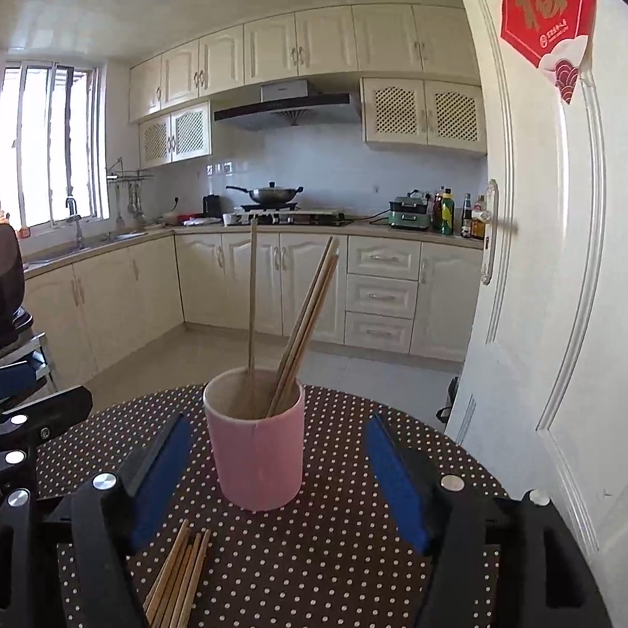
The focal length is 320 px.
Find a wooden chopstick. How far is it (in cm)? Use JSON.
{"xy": [204, 544], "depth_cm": 21.8}
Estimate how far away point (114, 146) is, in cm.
196.1
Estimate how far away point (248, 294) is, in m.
2.045
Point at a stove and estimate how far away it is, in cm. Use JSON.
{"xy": [265, 216], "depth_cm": 195.2}
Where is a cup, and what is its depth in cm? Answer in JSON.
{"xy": [257, 457], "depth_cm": 22.3}
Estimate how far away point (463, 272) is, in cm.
145.6
